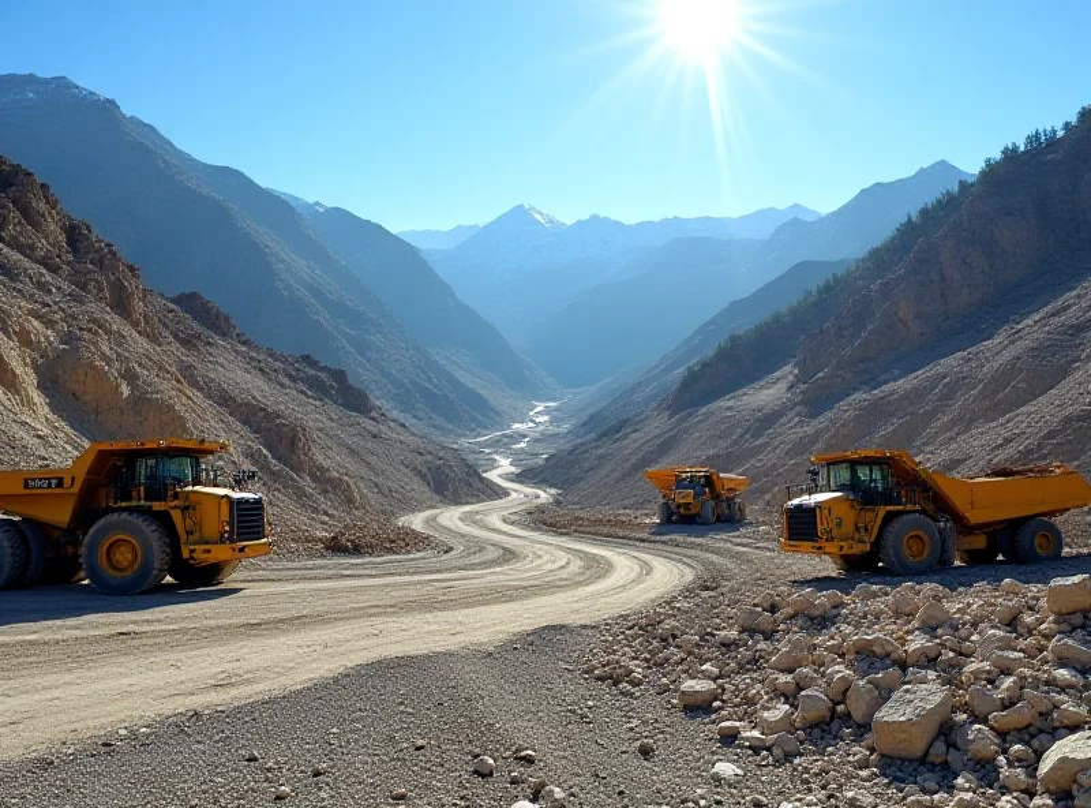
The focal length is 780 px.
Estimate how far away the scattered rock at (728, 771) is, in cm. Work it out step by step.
Opposite edges: (710, 769), (743, 775)
Real size ≈ 26.2 cm
Size in the image = sqrt((743 - 710)^2 + (775 - 769)^2) = 34 px
Distance from the camera = focal length * real size / size in the image = 780 * 26.2 / 34 = 601.1 cm
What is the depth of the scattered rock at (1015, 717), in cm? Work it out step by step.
Opposite edges: (991, 728), (1034, 711)
Real size ≈ 33.9 cm
Size in the image = sqrt((1034 - 991)^2 + (728 - 711)^2) = 46 px
Distance from the camera = focal length * real size / size in the image = 780 * 33.9 / 46 = 574.8 cm
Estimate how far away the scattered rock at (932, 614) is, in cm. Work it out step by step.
Opposite edges: (915, 617), (950, 617)
Real size ≈ 35.5 cm
Size in the image = 950 - 915 = 35 px
Distance from the camera = focal length * real size / size in the image = 780 * 35.5 / 35 = 791.1 cm
